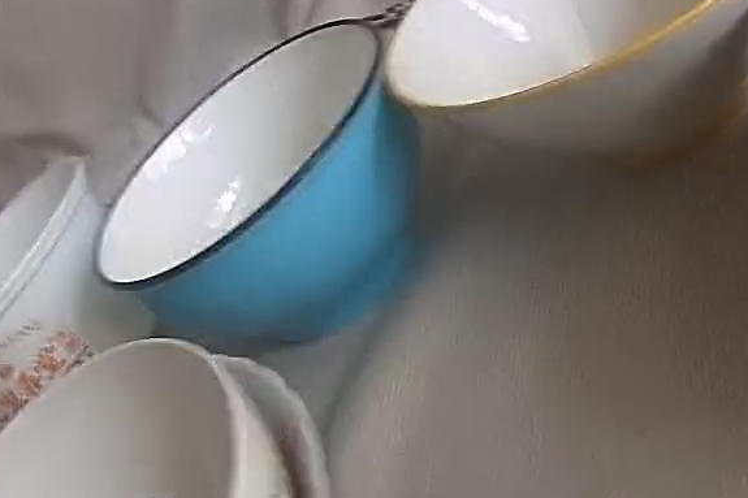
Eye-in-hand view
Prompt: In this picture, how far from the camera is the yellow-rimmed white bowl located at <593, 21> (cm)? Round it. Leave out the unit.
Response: 35

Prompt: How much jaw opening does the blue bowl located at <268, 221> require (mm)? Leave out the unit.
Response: 109

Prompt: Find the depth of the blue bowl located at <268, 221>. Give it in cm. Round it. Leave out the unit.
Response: 29

